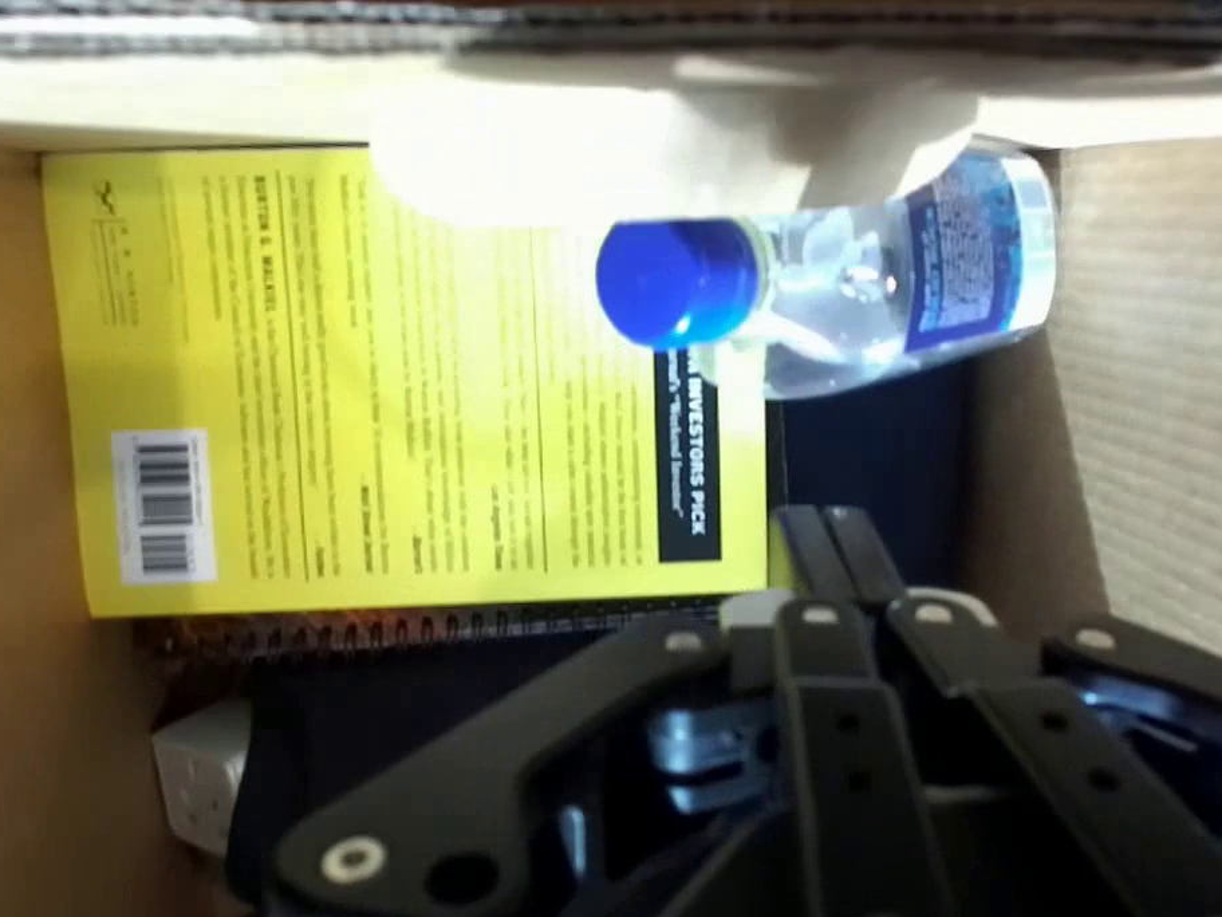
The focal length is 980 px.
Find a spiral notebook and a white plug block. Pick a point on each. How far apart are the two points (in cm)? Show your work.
Spiral notebook: pixel (406, 628), depth ≈ 33.4 cm
White plug block: pixel (201, 775), depth ≈ 33.4 cm
Gap in the image plane ≈ 8.6 cm
Depth gap = 33.4 − 33.4 = 0.0 cm
Distance = √(gap in the image plane² + depth gap²) = √(8.6² + 0.0²) = 8.6 cm
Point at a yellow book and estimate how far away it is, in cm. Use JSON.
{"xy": [327, 402], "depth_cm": 29.6}
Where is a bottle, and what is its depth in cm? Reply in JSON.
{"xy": [848, 302], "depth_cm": 21.9}
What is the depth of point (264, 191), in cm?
28.5
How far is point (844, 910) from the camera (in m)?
0.072
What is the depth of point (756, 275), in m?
0.206
